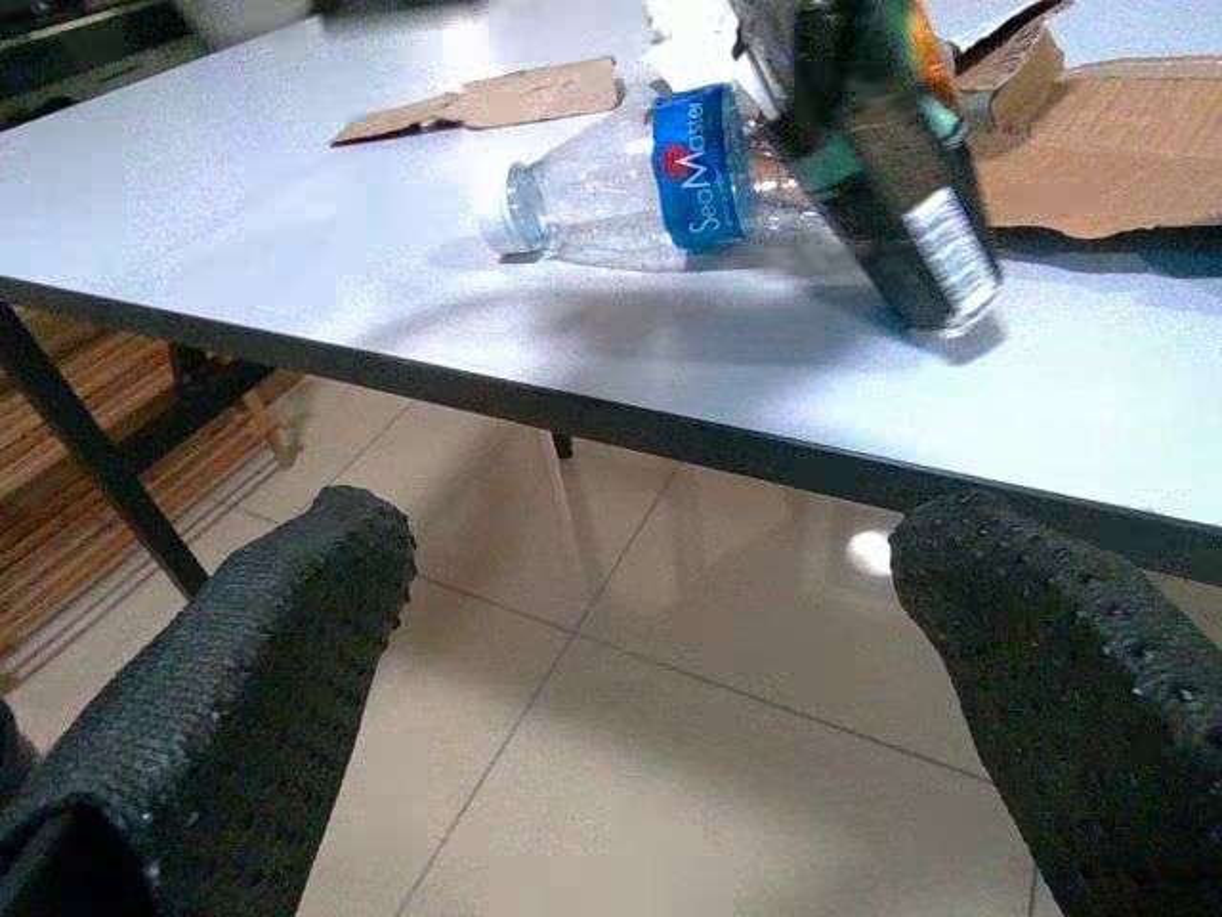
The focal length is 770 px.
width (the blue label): 2.8 cm
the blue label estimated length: 4.8 cm
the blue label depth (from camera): 24.0 cm
